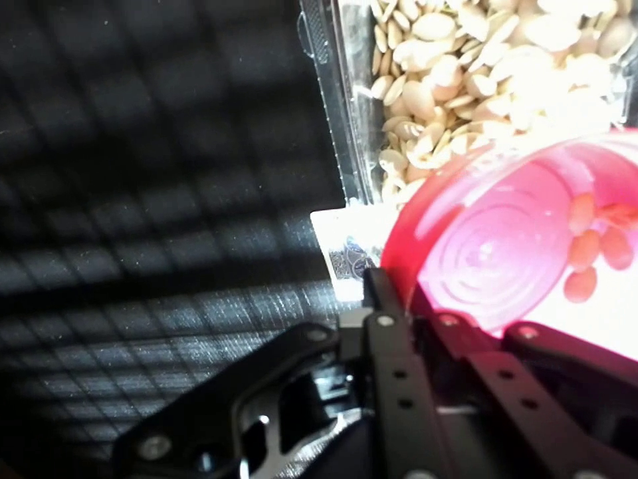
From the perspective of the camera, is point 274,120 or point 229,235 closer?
point 274,120

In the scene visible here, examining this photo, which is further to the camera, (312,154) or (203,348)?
(203,348)

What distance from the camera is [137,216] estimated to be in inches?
15.28

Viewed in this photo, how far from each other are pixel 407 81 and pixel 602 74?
8.6 cm

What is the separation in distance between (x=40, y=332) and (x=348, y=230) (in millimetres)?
373

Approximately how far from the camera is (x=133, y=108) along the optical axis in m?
0.325

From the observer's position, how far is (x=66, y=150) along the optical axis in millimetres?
357

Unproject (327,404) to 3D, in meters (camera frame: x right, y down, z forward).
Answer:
(0.002, 0.042, 0.123)

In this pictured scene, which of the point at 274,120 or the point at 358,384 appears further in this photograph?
the point at 274,120

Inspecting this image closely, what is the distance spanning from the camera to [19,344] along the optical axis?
54.0 cm

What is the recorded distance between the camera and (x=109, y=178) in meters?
0.367

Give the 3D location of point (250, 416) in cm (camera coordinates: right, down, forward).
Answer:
(-1.4, 3.5, 9.5)

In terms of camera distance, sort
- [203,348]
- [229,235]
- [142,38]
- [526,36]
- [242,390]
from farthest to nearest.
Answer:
1. [203,348]
2. [229,235]
3. [142,38]
4. [526,36]
5. [242,390]

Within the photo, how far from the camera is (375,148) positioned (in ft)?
0.887

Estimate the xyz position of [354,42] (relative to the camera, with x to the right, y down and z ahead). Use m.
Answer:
(0.017, -0.094, 0.235)

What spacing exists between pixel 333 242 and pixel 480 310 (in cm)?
19.2

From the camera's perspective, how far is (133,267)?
42.8 centimetres

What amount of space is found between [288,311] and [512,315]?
0.862 ft

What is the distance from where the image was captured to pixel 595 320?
0.618 ft

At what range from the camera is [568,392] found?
11.3 centimetres

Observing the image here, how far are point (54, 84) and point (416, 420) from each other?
336mm

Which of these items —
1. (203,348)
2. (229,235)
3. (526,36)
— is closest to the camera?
(526,36)

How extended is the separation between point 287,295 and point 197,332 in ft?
0.373
